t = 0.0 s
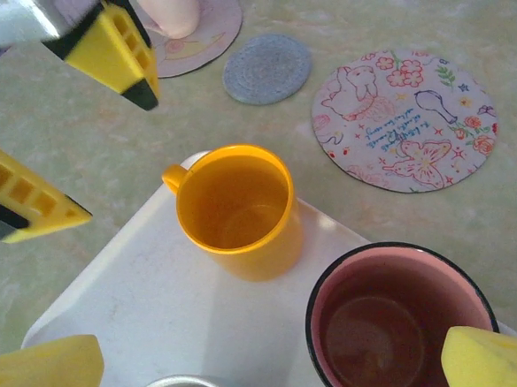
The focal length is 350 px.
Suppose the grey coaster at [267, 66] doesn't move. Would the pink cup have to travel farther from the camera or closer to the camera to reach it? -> farther
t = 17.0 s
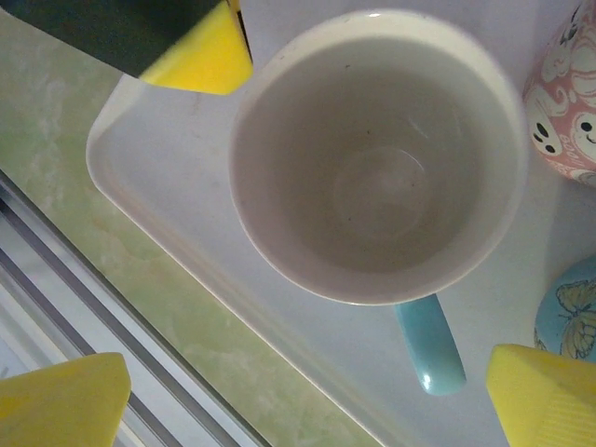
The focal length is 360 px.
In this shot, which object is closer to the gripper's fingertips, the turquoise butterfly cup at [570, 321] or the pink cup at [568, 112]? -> the turquoise butterfly cup
